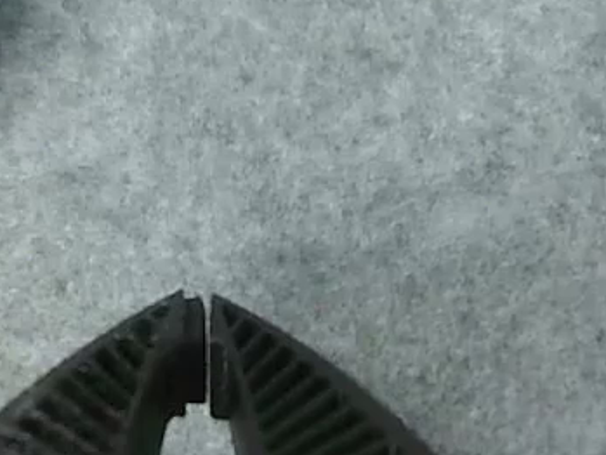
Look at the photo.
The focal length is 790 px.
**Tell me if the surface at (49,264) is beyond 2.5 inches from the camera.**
Yes

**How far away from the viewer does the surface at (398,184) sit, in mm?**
145 millimetres

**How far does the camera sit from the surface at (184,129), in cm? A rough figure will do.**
15 centimetres

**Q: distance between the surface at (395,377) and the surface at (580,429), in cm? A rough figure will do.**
3 centimetres

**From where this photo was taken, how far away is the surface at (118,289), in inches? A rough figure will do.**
6 inches

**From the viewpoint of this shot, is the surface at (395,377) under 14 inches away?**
Yes

